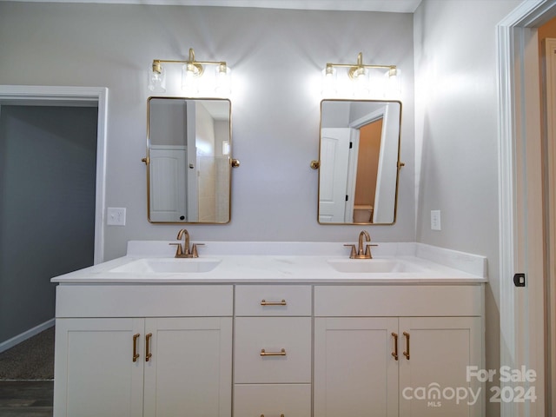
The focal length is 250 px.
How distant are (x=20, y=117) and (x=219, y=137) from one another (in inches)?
78.8

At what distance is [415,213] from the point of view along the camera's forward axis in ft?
5.59

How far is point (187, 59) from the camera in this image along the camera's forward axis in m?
1.67

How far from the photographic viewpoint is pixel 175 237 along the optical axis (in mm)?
1650

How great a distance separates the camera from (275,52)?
1.68 meters

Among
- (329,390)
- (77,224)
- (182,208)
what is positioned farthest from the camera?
(77,224)

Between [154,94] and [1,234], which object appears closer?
[154,94]

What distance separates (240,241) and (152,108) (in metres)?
1.04

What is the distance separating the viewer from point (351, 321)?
3.73ft

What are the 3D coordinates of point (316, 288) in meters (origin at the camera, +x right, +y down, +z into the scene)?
(0.18, 0.37, 1.15)

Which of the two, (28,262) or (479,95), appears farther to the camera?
(28,262)

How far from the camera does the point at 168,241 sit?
164cm

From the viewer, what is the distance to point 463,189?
1281mm

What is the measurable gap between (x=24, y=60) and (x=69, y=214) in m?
1.61

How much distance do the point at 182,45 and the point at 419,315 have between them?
2069 mm

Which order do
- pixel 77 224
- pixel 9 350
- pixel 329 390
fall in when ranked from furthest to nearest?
pixel 77 224 → pixel 9 350 → pixel 329 390

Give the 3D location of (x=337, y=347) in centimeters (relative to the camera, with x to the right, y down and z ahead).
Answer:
(27, 62, 113)

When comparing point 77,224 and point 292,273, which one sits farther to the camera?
point 77,224

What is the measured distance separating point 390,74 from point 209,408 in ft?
6.91

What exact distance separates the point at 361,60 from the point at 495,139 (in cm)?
95

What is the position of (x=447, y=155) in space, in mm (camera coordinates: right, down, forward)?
(945, -292, 1406)

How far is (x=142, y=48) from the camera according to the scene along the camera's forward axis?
166cm

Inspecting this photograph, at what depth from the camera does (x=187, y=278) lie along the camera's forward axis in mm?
1124
